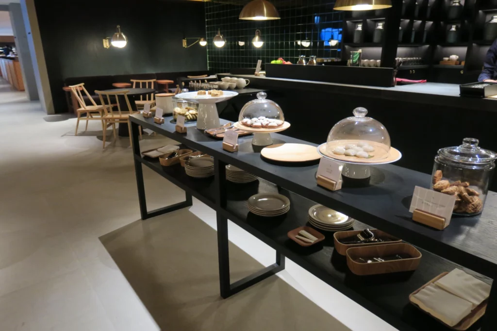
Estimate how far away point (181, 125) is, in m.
2.06
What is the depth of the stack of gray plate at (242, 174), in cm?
205.3
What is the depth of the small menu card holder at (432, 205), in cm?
96.1
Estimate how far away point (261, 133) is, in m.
1.78
